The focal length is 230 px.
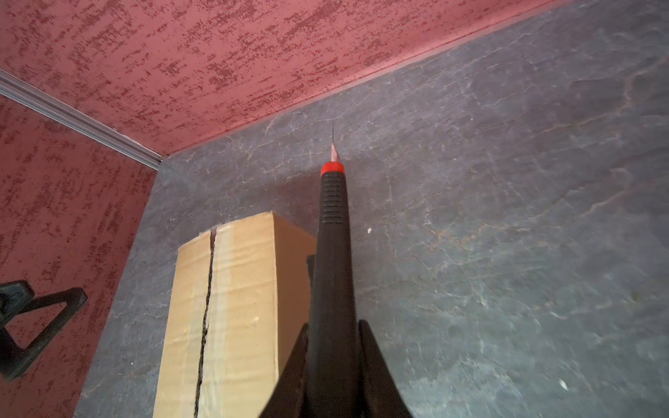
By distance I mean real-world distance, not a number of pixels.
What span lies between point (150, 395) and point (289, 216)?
392 millimetres

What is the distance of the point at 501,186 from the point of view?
28.8 cm

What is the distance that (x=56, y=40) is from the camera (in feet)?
1.43

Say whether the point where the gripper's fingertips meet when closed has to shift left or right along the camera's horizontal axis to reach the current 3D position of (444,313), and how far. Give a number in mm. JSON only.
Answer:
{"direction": "right", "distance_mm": 131}

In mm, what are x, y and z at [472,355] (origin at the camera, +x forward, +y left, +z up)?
(245, -148, -149)

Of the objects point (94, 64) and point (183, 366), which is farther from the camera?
point (94, 64)

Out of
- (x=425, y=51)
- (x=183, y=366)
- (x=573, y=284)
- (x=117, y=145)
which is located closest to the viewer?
(x=183, y=366)

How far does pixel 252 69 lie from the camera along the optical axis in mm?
475

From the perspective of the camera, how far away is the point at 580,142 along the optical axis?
0.878 feet

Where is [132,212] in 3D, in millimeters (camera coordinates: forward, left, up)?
(701, 588, -27)

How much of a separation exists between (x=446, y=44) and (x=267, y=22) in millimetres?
304

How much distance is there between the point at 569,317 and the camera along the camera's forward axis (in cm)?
22.4

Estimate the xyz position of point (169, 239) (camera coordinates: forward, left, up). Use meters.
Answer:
(0.563, 0.384, -0.083)

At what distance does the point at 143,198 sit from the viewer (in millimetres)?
731

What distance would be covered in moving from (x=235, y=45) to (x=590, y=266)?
1.889 ft

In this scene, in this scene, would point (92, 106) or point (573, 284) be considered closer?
point (573, 284)

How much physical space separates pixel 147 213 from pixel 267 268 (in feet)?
2.10

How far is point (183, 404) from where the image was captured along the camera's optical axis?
185 millimetres

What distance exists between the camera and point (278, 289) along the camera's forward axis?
0.625ft

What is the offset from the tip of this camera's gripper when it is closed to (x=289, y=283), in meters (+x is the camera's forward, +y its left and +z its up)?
(0.107, 0.034, -0.014)

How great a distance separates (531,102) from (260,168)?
0.46 m

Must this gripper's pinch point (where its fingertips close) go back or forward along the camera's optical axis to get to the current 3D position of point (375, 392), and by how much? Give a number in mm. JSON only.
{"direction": "back", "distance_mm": 38}

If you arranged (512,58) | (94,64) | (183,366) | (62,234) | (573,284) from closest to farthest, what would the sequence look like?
(183,366) < (573,284) < (512,58) < (94,64) < (62,234)

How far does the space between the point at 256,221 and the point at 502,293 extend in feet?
0.87

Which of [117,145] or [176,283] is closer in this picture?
[176,283]

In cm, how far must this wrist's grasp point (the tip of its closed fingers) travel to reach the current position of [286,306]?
10.4

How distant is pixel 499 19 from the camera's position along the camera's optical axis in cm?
37.0
